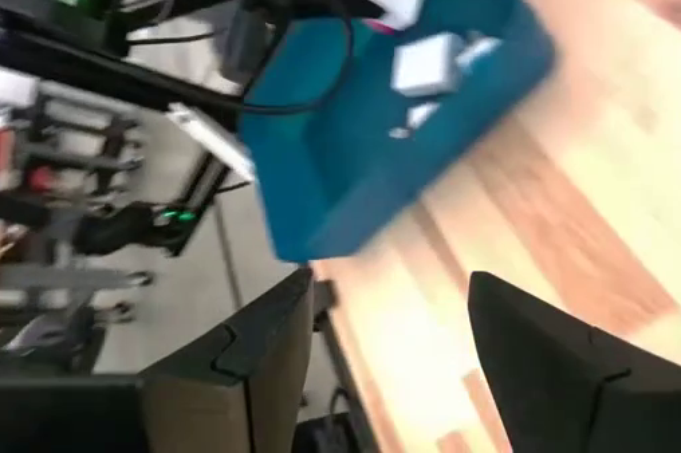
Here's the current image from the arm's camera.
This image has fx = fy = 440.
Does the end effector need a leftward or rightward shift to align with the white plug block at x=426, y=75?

I'd say right.

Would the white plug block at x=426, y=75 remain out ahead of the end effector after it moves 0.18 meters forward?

Yes

